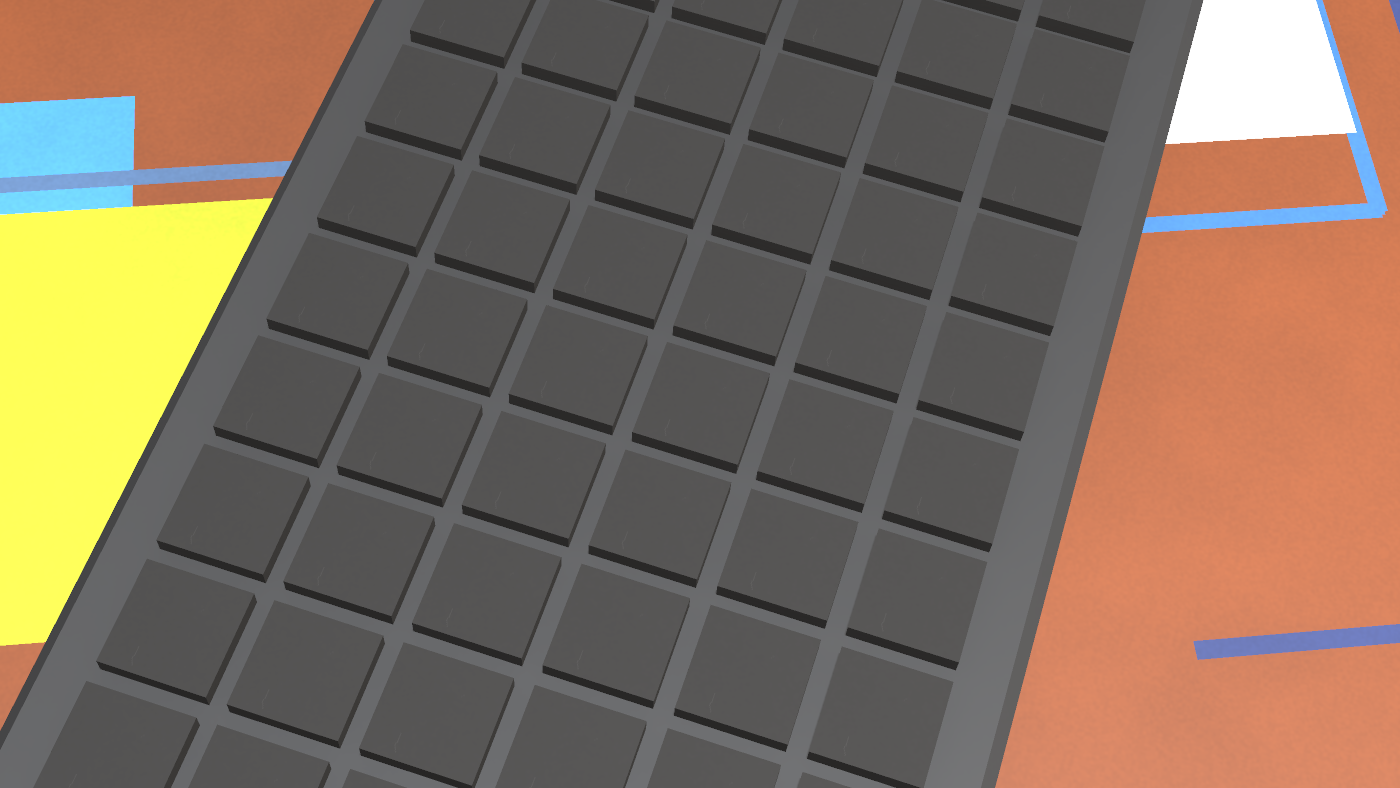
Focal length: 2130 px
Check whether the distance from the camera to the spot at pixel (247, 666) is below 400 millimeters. yep
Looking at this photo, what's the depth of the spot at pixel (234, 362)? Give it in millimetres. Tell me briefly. That's 314 millimeters.
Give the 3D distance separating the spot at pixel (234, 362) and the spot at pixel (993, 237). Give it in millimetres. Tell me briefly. That's roughly 116 millimeters.
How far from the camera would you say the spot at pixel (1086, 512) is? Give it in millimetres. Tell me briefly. The depth is 324 millimeters.
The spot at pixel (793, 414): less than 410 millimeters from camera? yep
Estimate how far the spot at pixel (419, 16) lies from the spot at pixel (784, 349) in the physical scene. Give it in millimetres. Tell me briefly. approx 82 millimeters
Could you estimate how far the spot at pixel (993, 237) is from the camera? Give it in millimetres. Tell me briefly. Roughly 327 millimeters.
